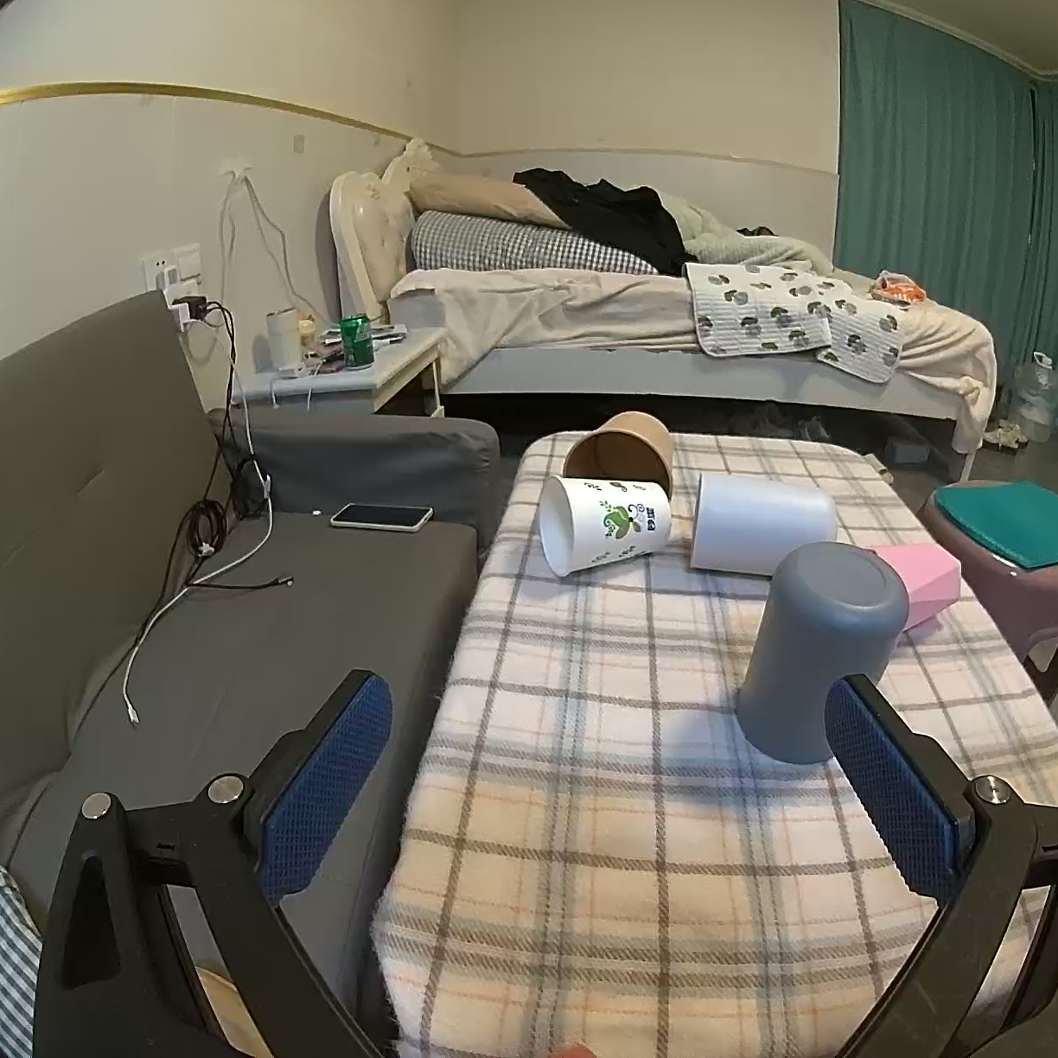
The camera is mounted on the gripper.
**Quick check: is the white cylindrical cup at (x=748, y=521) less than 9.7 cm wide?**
yes

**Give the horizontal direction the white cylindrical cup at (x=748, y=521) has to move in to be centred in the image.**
left

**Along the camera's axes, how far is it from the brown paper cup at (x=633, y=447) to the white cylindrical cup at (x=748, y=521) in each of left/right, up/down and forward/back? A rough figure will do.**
right: 8 cm, down: 6 cm and back: 7 cm

